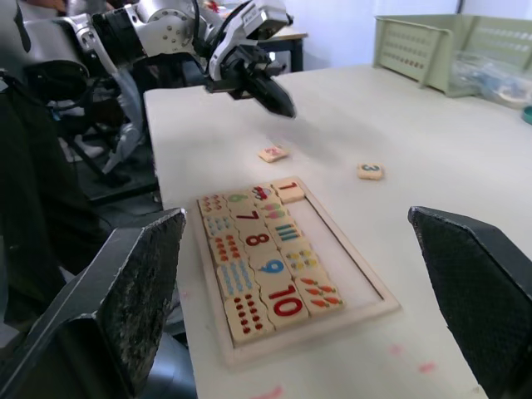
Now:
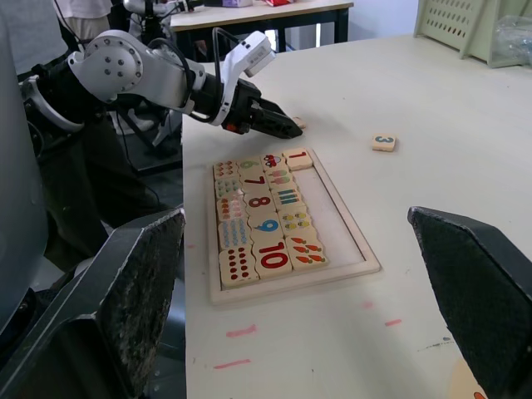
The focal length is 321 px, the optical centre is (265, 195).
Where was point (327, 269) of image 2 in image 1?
[346, 313]
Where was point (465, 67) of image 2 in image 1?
[426, 96]
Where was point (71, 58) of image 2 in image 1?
moved
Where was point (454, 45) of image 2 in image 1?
[412, 76]
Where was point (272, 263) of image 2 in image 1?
[286, 311]
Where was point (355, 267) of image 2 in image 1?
[374, 308]
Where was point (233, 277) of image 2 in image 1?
[245, 330]
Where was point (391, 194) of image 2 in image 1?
[391, 225]
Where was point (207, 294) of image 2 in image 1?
[217, 354]
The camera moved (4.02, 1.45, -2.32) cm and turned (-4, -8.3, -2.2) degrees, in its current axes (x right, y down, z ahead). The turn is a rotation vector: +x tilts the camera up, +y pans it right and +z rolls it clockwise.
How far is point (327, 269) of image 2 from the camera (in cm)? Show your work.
Same point in image 1: (346, 313)
Lens distortion: small
Corrected for the turn = (346, 313) rotated by (4, 8.3, 2.2) degrees = (391, 297)
Parallax in x = 391 − 327 = 64 px
Pixels from centre = 391 − 265 = 126 px
Depth = (focal length × move right − pixels from centre × move ahead) ÷ parallax = (321 × 4.02 − 126 × (-2.32)) ÷ 64 = (1290.42 − (-292.32)) ÷ 64 = 1582.74 ÷ 64 = 24.7 cm
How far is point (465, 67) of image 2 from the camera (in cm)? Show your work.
Same point in image 1: (426, 96)
Lens distortion: too large to triangulate
Estimated depth ≈ 56.3 cm
